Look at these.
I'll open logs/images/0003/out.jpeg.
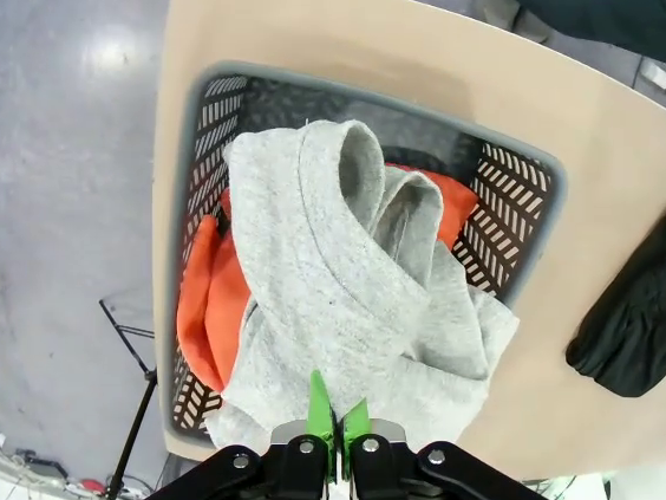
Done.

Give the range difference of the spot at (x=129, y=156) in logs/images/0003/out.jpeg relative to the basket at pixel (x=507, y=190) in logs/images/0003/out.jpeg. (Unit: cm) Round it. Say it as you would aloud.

Ninety-two centimetres.

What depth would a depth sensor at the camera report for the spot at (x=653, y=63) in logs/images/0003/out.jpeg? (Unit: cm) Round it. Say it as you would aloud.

One hundred four centimetres.

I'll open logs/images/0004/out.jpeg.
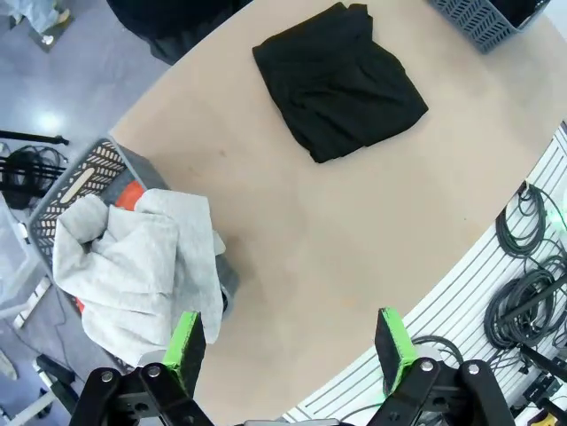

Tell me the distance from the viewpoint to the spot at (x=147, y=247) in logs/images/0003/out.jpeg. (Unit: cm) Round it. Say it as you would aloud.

One hundred thirty-six centimetres.

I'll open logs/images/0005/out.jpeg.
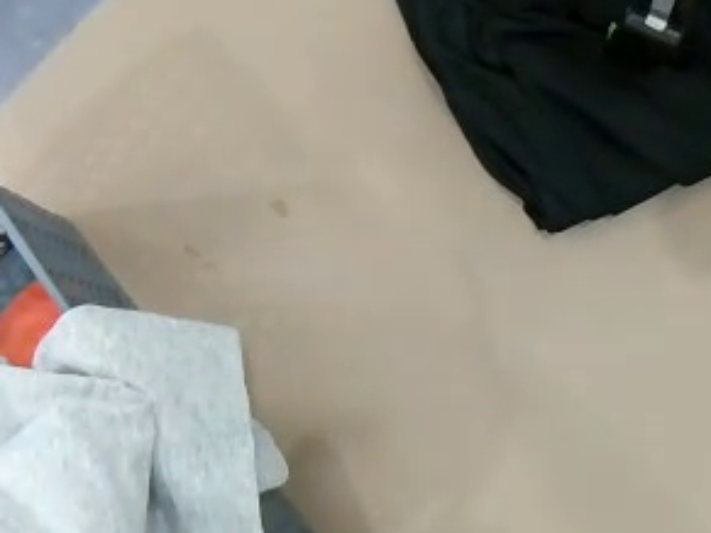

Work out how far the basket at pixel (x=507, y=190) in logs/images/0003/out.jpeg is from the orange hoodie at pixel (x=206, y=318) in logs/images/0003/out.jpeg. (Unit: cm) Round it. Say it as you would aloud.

Twenty-three centimetres.

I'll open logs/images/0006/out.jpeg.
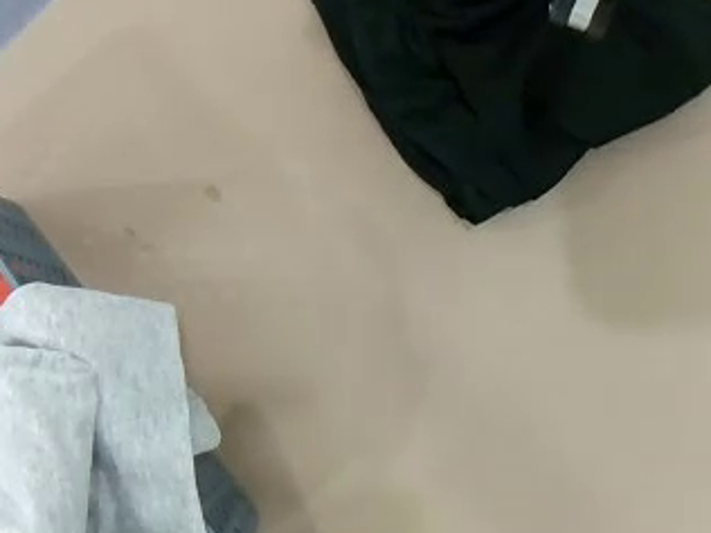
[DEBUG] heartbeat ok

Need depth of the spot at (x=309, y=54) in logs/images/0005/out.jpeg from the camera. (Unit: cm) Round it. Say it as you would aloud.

Fifty-three centimetres.

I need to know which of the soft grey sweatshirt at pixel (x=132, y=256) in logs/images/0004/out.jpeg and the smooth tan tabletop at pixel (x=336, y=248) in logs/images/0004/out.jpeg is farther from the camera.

The smooth tan tabletop.

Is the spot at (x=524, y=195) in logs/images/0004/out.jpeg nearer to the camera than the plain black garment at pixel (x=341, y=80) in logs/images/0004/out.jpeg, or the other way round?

The plain black garment at pixel (x=341, y=80) in logs/images/0004/out.jpeg.

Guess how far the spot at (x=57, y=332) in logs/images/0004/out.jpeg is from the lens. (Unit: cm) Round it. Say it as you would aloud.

One hundred forty-three centimetres.

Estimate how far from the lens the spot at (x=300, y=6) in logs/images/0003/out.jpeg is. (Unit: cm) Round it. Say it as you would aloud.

Twenty-nine centimetres.

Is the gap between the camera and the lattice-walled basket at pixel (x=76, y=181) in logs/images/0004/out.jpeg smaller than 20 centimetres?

No.

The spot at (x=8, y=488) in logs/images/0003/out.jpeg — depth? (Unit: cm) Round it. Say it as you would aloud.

One hundred ninety-eight centimetres.

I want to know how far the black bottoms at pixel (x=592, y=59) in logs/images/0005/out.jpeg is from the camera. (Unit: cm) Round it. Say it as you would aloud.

Forty-seven centimetres.

